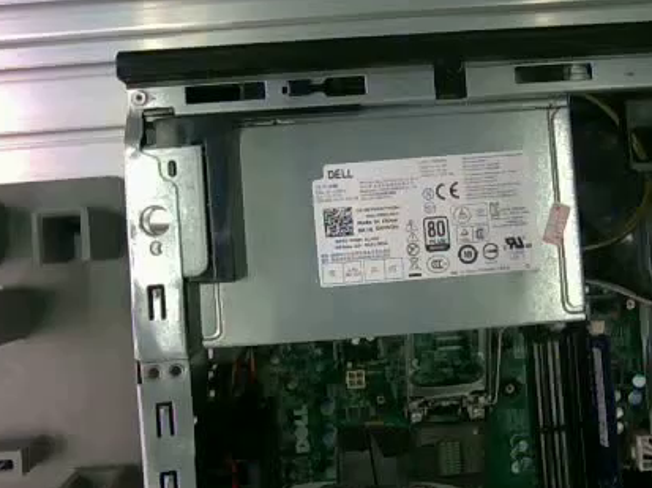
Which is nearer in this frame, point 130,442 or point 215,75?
point 215,75

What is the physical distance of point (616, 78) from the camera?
0.694 ft

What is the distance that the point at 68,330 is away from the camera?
1.212ft

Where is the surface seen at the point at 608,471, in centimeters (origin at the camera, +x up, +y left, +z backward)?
(-12.5, -15.5, -34.7)

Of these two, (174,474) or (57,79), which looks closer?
(174,474)

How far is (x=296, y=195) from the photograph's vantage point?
219mm

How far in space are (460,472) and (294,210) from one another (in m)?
0.219

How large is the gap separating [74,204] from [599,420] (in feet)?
1.065

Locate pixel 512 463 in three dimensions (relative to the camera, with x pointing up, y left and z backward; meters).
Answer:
(-0.125, -0.107, -0.363)

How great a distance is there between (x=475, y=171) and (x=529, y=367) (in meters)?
0.182

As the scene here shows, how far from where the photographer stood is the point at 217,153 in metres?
0.211

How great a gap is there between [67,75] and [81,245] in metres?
0.107

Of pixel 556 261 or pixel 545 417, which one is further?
pixel 545 417

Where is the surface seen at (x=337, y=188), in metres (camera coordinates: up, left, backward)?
(0.019, -0.004, -0.219)

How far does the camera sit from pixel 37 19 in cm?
37.6

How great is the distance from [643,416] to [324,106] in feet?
0.907

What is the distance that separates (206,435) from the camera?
0.714 feet

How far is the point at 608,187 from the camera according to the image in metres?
0.370

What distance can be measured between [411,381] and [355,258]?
16.2 centimetres

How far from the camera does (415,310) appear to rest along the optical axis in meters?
0.220

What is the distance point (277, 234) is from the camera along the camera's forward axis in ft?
0.717
